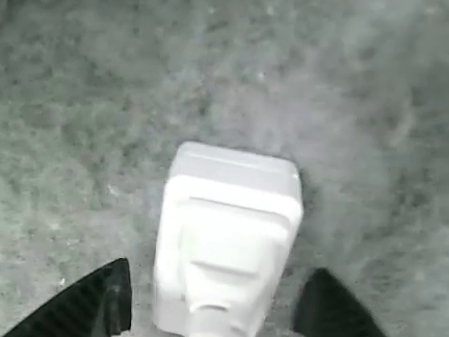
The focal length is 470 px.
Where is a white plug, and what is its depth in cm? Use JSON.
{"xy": [233, 209], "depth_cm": 10.0}
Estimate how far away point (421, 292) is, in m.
0.129
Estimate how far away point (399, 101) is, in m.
0.103
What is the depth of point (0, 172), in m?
0.125
